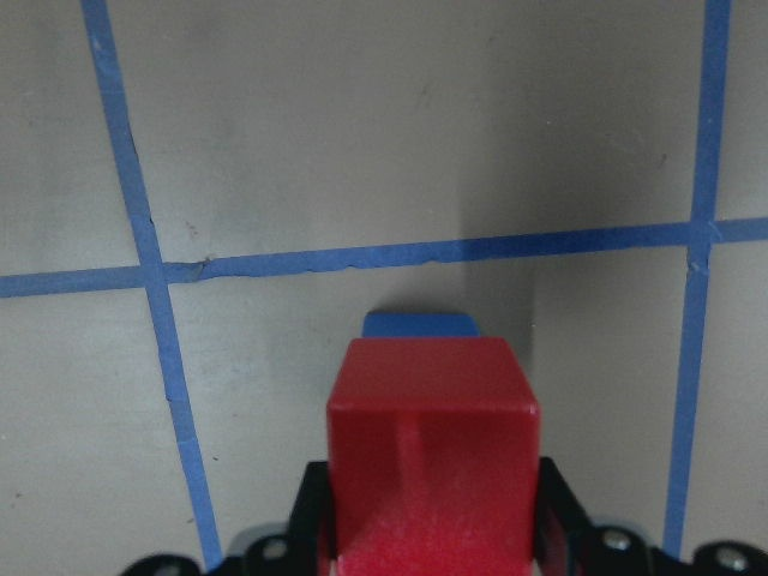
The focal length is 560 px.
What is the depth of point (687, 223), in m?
0.24
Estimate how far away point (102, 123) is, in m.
0.23
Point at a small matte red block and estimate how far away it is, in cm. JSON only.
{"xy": [433, 417], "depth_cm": 13.1}
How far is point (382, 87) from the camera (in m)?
0.22
